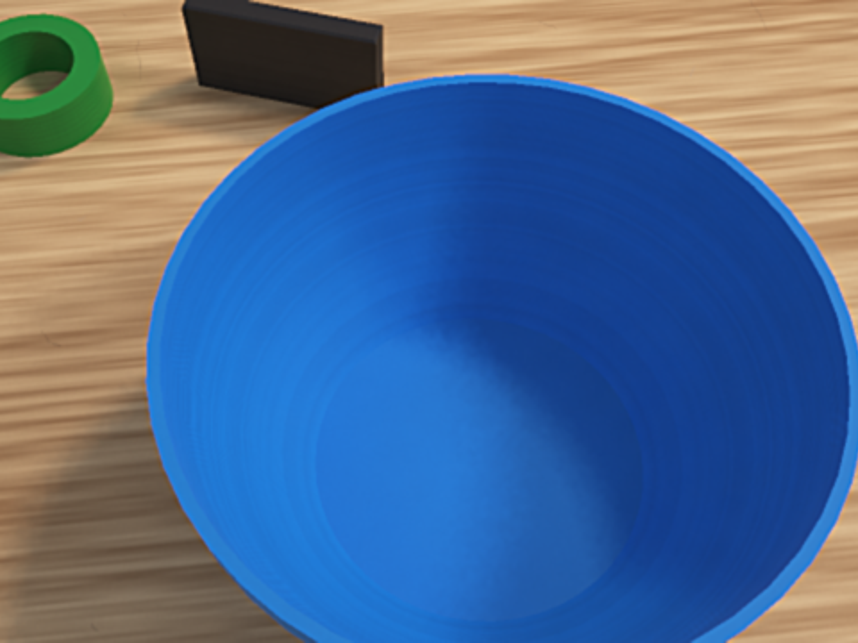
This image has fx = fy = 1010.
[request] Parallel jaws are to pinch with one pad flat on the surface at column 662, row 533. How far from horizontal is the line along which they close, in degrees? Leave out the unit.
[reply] 39
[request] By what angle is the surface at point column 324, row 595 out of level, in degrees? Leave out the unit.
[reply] 58
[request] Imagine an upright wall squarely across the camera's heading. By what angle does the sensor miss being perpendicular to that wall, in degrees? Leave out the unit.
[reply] 32
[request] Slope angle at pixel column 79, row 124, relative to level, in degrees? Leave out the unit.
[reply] 90
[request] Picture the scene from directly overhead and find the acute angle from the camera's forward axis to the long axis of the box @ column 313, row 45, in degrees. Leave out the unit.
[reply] 79
